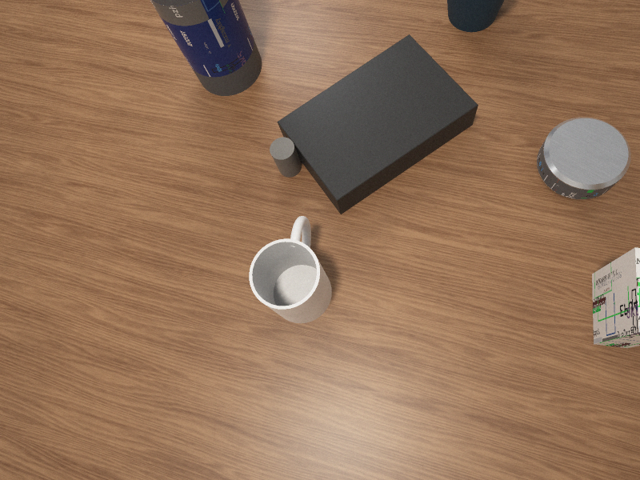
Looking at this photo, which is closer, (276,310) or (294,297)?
(276,310)

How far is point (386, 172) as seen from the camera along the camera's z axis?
53.4 centimetres

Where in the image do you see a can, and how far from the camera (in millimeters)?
[583, 158], 501 millimeters

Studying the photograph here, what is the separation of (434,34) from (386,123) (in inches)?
6.66

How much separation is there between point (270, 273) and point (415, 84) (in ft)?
0.884

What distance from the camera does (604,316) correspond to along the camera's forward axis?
45.7 centimetres

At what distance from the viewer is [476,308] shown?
0.504 m

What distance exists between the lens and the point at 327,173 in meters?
0.529

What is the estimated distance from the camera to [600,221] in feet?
1.683

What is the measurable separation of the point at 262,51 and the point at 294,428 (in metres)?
0.475

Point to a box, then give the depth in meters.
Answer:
(618, 302), 0.431 meters

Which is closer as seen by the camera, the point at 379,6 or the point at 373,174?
the point at 373,174

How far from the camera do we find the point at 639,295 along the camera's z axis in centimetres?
39.5

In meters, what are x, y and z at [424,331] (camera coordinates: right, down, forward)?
(0.109, 0.096, 0.504)

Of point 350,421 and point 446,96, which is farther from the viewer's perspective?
point 446,96

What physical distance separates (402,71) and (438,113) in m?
0.069

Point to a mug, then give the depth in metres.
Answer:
(291,277), 0.539 metres

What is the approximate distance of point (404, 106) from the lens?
1.774 ft

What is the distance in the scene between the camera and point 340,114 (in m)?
0.550

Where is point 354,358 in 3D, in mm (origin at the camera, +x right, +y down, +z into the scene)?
(36, 124, 506)
